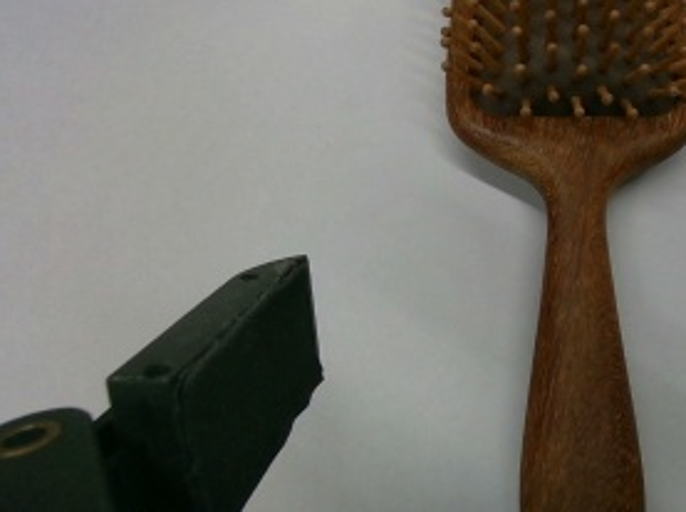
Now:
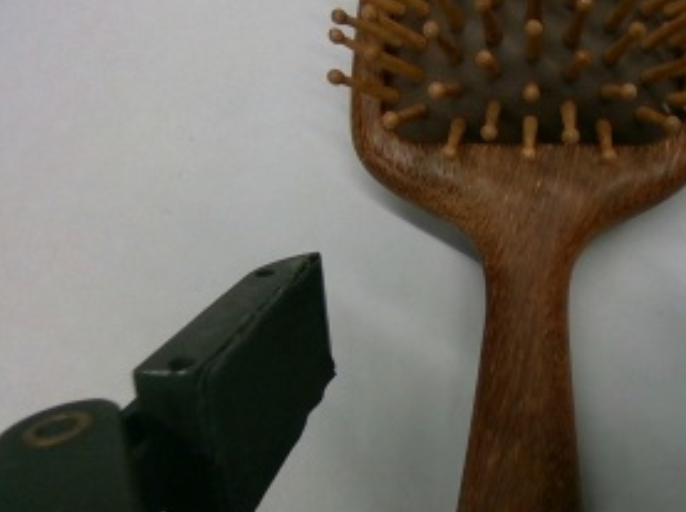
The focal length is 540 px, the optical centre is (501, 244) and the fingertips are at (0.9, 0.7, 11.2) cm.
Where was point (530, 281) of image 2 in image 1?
[580, 202]
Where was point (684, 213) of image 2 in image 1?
[683, 173]
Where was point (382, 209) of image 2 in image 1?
[462, 172]
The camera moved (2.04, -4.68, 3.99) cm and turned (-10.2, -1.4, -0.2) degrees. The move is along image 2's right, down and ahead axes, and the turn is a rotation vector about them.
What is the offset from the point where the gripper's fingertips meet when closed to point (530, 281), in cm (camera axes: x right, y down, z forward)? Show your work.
Same point in image 1: (580, 202)
Lens distortion: small
Without the rotation = (580, 202) rotated by (10.2, 1.4, 0.2) degrees = (597, 103)
Parallax in y = 103 - 281 = -178 px
Pixels from centre = 103 - 244 = -141 px
Depth = (focal length * move down - pixels from centre * move ahead) / parallax = (540 * (-4.68) - (-141) * 3.99) / (-178) = (-2527.2 - (-562.59)) / (-178) = -1964.61 / (-178) = 11.0 cm
Right of the camera = (x - centre x) * depth / focal length = (530 - 501) * 11.0 / 540 = 0.6 cm
Down from the camera = (y - centre y) * depth / focal length = (281 - 244) * 11.0 / 540 = 0.8 cm
From the fingertips = (right, down, depth) - fingertips = (0.6, 0.8, 11.0) - (0.9, 0.7, 11.2) = (-0.3, 0.1, -0.2) cm
Would closing now pinch that exact spot? yes
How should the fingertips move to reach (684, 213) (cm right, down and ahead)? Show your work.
Same point in image 1: (683, 173)
Lens distortion: small
Without the rotation = (683, 173) rotated by (10.2, 1.4, 0.2) degrees = (706, 71)
Parallax in y = 71 - 213 = -142 px
Pixels from centre = 71 - 244 = -173 px
Depth = (focal length * move down - pixels from centre * move ahead) / parallax = (540 * (-4.68) - (-173) * 3.99) / (-142) = (-2527.2 - (-690.27)) / (-142) = -1836.93 / (-142) = 12.9 cm
Right of the camera = (x - centre x) * depth / focal length = (684 - 501) * 12.9 / 540 = 4.4 cm
Down from the camera = (y - centre y) * depth / focal length = (213 - 244) * 12.9 / 540 = -0.7 cm
From the fingertips = (right, down, depth) - fingertips = (4.4, -0.7, 12.9) - (0.9, 0.7, 11.2) = (3.5, -1.4, 1.7) cm
Would closing now pinch that exact spot? no
